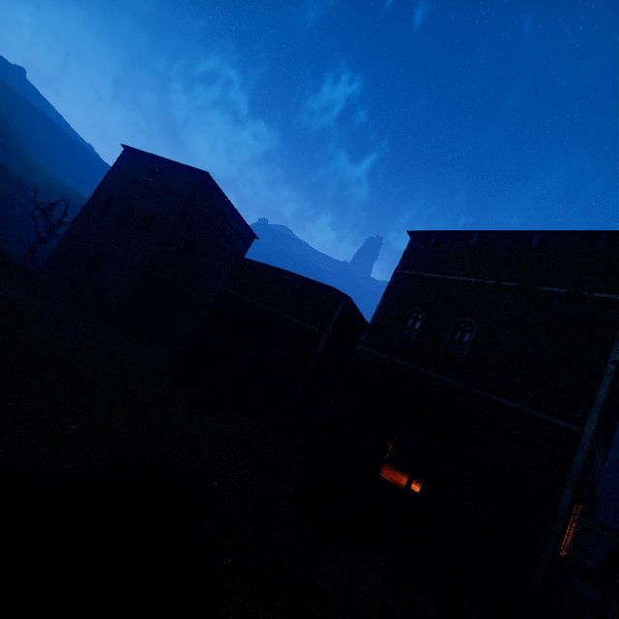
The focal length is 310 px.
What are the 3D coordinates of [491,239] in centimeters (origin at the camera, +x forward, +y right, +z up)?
(1224, 721, 277)

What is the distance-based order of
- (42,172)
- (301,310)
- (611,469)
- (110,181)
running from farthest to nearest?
(42,172) > (611,469) > (110,181) > (301,310)

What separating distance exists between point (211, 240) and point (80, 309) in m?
9.46

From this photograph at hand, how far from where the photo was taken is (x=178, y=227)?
19859 mm

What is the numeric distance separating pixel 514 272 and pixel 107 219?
78.1 ft

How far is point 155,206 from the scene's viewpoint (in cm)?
2038

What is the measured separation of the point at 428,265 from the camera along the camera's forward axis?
13.6 metres

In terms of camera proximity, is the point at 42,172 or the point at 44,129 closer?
the point at 42,172

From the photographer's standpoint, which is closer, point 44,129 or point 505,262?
point 505,262

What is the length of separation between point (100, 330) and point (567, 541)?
1986cm

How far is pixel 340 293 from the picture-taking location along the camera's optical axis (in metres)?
15.3

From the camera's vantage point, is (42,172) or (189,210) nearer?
(189,210)

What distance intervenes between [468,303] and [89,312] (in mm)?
20477

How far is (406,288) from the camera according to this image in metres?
13.8

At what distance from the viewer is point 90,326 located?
15070 mm

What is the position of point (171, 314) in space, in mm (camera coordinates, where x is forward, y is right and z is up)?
(22422, -9985, -385)

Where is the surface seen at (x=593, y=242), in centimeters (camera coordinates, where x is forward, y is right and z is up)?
(992, 910, 215)

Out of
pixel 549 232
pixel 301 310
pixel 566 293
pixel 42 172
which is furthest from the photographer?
pixel 42 172

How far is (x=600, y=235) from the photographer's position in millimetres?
9852

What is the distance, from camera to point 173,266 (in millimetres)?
20797

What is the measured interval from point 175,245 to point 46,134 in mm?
86917

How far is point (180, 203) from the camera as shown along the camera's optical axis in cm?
1992

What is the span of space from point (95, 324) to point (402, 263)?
15533 millimetres
